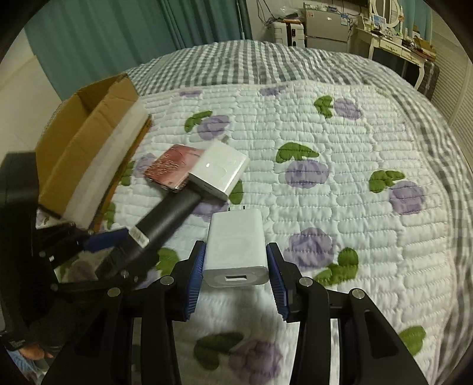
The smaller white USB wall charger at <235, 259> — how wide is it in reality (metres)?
0.035
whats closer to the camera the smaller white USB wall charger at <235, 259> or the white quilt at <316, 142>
smaller white USB wall charger
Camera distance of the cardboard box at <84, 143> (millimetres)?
150
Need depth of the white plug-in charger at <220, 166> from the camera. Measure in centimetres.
17.9
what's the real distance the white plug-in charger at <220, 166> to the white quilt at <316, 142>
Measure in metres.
0.116
